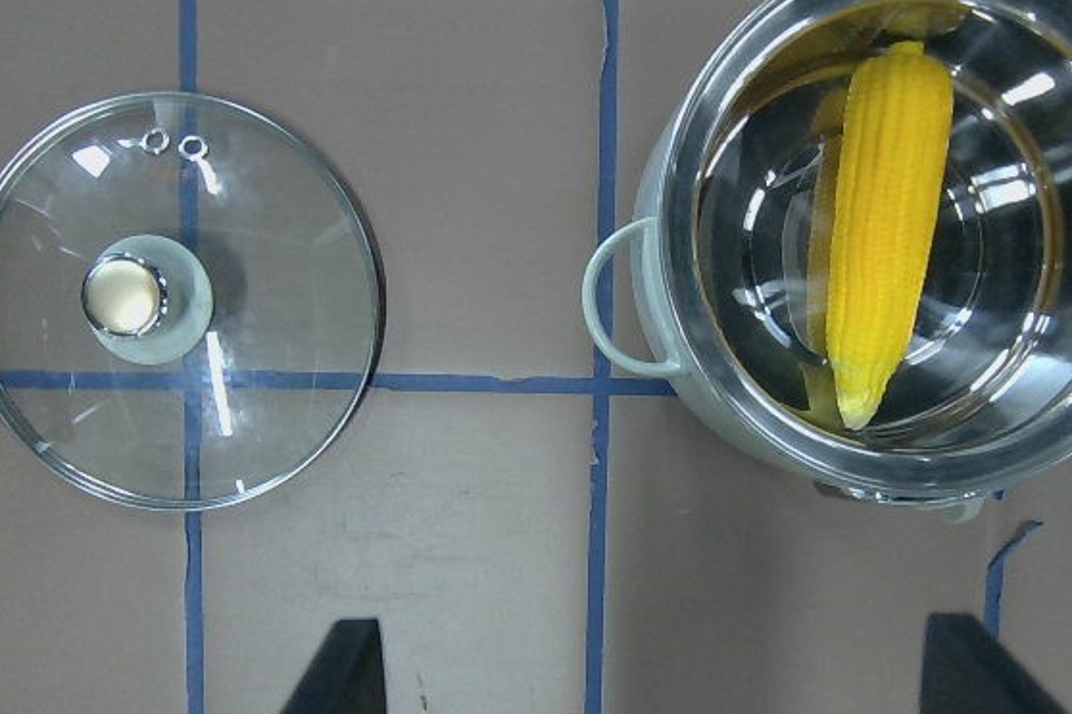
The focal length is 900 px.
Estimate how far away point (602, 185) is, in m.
0.52
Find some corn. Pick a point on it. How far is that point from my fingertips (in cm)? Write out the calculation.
Where the fingertips would meet: pixel (651, 641), depth ≈ 15.9 cm
Corn: pixel (898, 114), depth ≈ 42.4 cm
Ahead = object depth - fingertip depth = 42.4 - 15.9 = 26.5 cm
Right of the fingertips ≈ 13.6 cm
Down from the fingertips ≈ -18.5 cm
Distance = √(ahead² + right² + down²) = √(26.5² + 13.6² + (-18.5)²) = 35.1 cm
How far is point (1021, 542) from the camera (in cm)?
53.5
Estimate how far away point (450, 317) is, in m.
0.52
